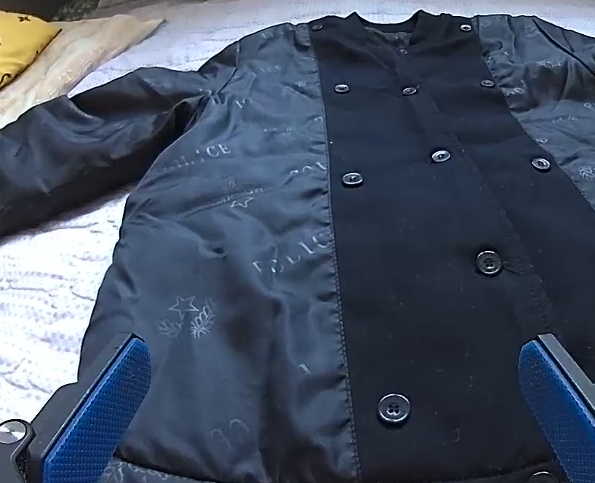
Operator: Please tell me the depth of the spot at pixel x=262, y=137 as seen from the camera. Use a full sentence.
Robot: Measured from the camera, the spot at pixel x=262, y=137 is 0.360 meters away.
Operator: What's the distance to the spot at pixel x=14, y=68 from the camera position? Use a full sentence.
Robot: The range from the camera to the spot at pixel x=14, y=68 is 0.619 meters.
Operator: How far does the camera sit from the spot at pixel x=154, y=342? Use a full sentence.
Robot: The spot at pixel x=154, y=342 lies at roughly 0.216 meters from the camera.
